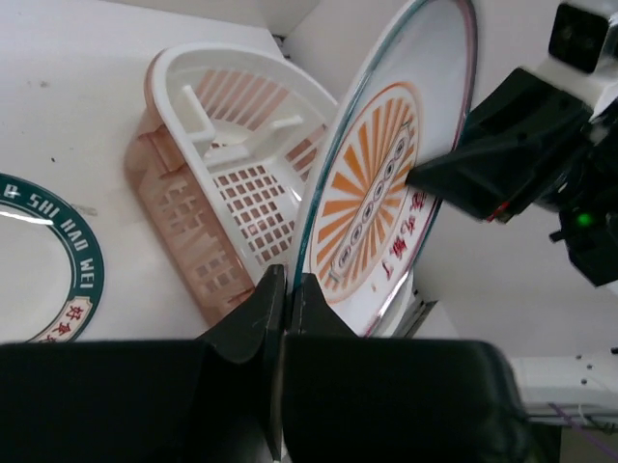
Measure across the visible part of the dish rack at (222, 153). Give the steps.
Real size ~ 30.4 cm
Opposite edges: (185, 281), (253, 51)
Size in pixels = sqrt((253 - 185)**2 + (281 - 51)**2) = 240 px
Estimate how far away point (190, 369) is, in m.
0.04
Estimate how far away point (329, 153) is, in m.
0.12
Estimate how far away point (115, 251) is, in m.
0.43
